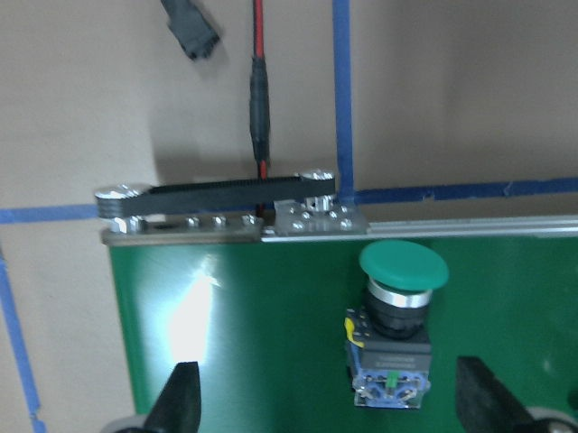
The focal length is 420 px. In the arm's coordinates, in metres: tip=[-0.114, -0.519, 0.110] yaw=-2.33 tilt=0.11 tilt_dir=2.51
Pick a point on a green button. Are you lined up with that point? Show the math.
Green button: pixel (404, 265)
Where the gripper would land: (314, 304)
Error right in the image: about 0.042 m
Error up in the image: about 0.024 m
Image right, in the arm's axes = (cos(yaw), sin(yaw)) = (cos(-2.33), sin(-2.33)) = (-0.688, -0.725)
Image up, in the arm's axes = (-sin(yaw), cos(yaw)) = (0.725, -0.688)
Move = error right * image right + error up * image up = 0.042 * (-0.688, -0.725) + 0.024 * (0.725, -0.688) = (-0.011, -0.047) m
Goal = tip + move = (-0.114, -0.519) + (-0.011, -0.047) = (-0.125, -0.566) m
Length of the move = sqrt((-0.011)^2 + (-0.047)^2) = 0.048 m
Lined up (within 0.02 m)? 0.048 >= 0.02, so no
